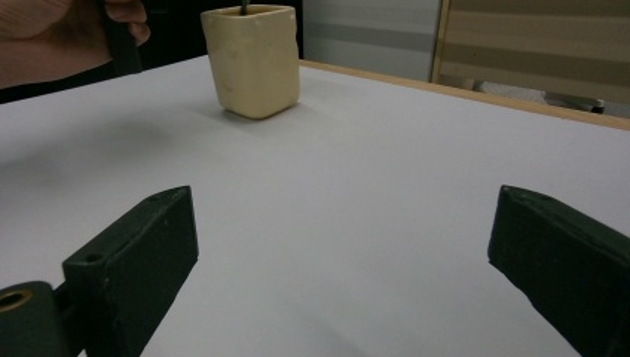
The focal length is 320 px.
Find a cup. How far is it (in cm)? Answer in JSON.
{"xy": [250, 40], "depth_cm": 31.6}
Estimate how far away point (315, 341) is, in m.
0.151
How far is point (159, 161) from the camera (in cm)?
30.1
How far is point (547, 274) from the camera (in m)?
0.077
